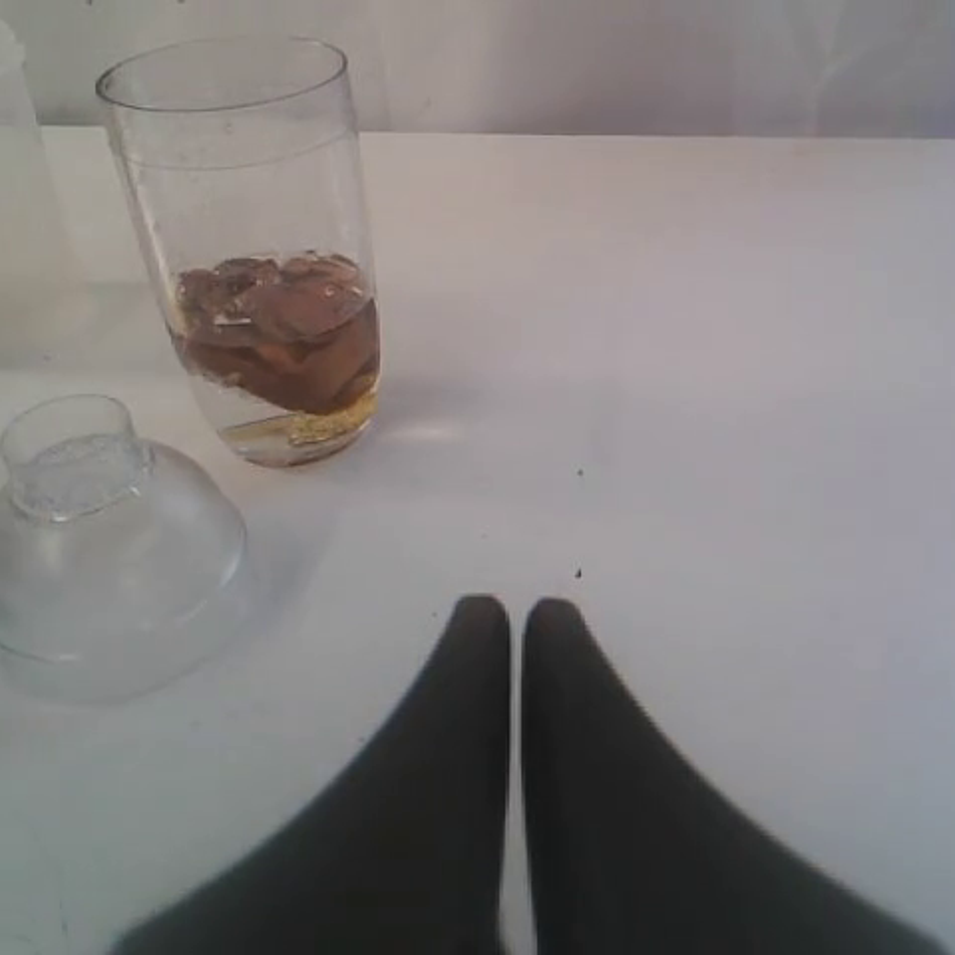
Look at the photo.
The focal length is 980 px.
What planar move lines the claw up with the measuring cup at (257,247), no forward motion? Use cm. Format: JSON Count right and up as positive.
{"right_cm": -8.4, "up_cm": 1.6}
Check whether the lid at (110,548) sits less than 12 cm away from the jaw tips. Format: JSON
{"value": false}
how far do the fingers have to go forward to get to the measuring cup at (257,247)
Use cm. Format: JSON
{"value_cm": 24.5}
